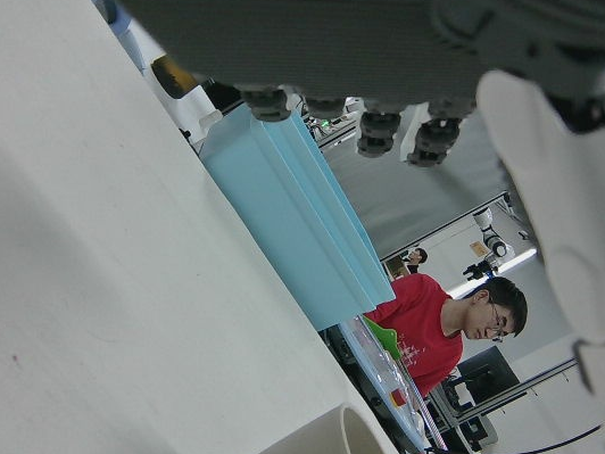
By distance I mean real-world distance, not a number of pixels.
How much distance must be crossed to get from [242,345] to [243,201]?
24.0cm

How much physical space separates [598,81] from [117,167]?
397mm

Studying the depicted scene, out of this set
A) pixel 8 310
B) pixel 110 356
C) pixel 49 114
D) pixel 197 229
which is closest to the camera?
pixel 8 310

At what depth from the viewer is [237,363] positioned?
0.440 metres

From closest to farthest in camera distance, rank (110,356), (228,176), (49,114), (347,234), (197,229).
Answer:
1. (110,356)
2. (49,114)
3. (197,229)
4. (228,176)
5. (347,234)

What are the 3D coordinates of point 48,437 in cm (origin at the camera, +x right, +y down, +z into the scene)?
(-10.8, 8.9, 22.7)

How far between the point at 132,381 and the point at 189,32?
0.259 m

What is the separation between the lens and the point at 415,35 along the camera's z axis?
76 millimetres

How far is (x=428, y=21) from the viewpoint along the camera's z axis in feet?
0.240

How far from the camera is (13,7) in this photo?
0.395 m

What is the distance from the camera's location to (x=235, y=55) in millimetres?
84

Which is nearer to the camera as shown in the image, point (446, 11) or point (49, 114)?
point (446, 11)

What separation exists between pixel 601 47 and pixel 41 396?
0.815 feet

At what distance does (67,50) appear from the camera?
0.446 metres

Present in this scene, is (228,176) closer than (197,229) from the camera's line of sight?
No

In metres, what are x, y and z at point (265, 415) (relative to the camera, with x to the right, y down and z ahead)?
(-0.030, 0.156, 0.438)

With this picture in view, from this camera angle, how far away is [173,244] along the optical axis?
0.443m

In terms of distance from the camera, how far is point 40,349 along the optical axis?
0.248 m

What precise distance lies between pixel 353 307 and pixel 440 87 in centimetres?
66.1

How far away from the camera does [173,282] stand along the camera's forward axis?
15.99 inches

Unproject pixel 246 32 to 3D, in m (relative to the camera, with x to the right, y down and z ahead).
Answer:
(-0.008, -0.029, 0.079)

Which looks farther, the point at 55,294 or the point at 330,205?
the point at 330,205
